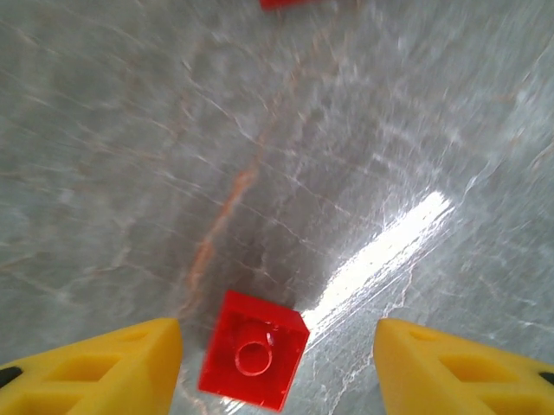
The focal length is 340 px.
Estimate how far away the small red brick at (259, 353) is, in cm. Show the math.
Actual size: about 3.2 cm
Edge pixels: (211, 338), (297, 365)
Apparent size = sqrt((297 - 211)^2 + (365 - 338)^2) = 90 px
Depth = focal length * actual size / apparent size = 340 * 3.2 / 90 = 12.1 cm
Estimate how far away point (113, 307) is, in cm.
13.5
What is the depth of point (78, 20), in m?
0.128
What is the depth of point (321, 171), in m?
0.141
